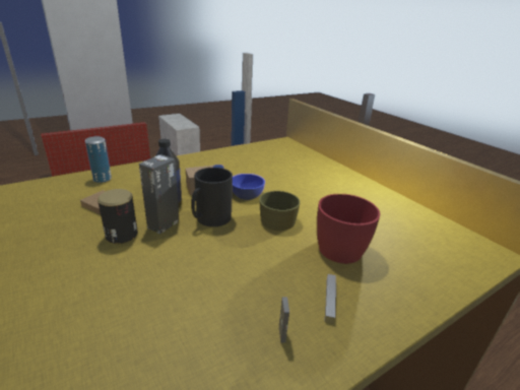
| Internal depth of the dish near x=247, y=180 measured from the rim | 4.3 centimeters |
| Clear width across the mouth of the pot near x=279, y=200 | 10.0 centimeters |
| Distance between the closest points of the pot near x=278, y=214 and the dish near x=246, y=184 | 6.1 centimeters |
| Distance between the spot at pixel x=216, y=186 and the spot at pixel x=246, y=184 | 25.4 centimeters |
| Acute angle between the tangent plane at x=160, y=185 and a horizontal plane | 90° |
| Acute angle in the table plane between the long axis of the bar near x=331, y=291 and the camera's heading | 10° |
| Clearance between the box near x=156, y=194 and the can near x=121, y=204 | 2.4 centimeters |
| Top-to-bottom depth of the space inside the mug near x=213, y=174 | 12.2 centimeters |
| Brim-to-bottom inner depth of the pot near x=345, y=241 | 11.1 centimeters |
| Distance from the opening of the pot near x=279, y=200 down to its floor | 6.1 centimeters |
